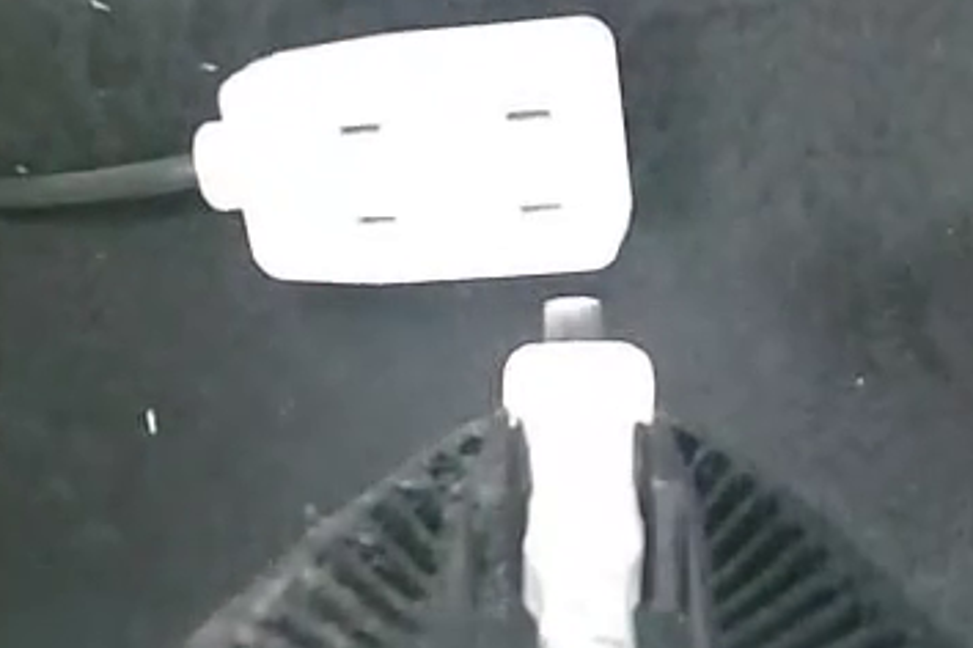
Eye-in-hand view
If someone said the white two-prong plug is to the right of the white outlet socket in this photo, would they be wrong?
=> No.
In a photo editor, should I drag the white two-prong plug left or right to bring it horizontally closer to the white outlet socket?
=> Left.
